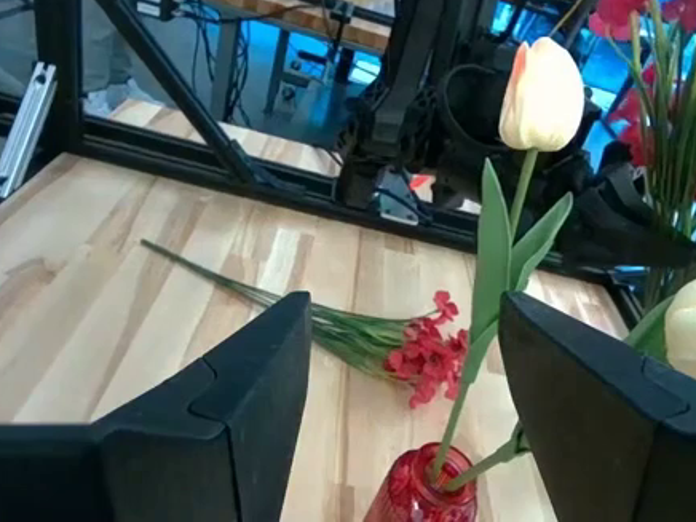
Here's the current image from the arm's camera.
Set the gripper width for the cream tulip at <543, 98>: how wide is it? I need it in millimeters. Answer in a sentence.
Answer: The cream tulip at <543, 98> is roughly 33 mm across.
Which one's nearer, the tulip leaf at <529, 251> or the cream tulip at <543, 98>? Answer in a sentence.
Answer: Of the tulip leaf at <529, 251> and the cream tulip at <543, 98>, the camera is closer to the cream tulip.
